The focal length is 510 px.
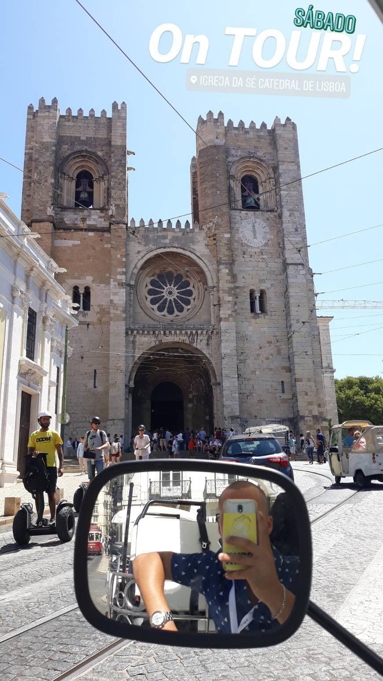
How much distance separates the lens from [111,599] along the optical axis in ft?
4.10

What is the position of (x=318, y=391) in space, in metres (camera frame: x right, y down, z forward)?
(6.72, 2.70, 26.81)

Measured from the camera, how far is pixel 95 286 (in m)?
27.2

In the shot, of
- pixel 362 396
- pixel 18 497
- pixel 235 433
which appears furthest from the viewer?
pixel 362 396

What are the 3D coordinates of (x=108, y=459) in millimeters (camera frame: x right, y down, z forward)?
(-1687, 2424, 10391)

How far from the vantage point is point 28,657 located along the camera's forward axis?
2.54 m

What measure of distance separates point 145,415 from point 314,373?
999cm

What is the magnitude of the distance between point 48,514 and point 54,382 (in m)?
10.2

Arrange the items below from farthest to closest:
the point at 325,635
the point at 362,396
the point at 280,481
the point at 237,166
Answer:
the point at 362,396
the point at 237,166
the point at 325,635
the point at 280,481

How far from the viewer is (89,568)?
123cm

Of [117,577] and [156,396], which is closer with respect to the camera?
[117,577]

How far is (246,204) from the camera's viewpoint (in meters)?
29.8

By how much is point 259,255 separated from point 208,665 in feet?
90.3

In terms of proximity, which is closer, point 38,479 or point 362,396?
point 38,479

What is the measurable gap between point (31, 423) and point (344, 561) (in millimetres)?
12948

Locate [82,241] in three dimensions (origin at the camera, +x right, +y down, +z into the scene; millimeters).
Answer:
(-5908, -5405, 27688)

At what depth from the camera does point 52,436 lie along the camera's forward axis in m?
6.78

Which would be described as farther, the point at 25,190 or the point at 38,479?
the point at 25,190

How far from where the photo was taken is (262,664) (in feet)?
8.11

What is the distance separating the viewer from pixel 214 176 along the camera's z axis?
94.2 feet

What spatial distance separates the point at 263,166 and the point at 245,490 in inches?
1236

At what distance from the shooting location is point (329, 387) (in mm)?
37719

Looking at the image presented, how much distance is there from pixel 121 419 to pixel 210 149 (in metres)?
16.3
